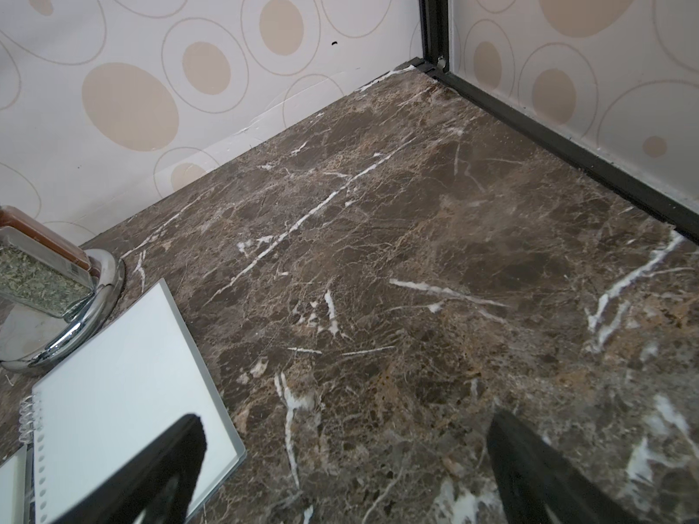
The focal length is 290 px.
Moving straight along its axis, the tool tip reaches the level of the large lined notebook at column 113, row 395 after 117 mm.
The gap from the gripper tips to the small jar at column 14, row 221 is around 379 mm.
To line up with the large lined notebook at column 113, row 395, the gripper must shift left.
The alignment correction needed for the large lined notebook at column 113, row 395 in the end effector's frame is 206 mm left and 127 mm down.
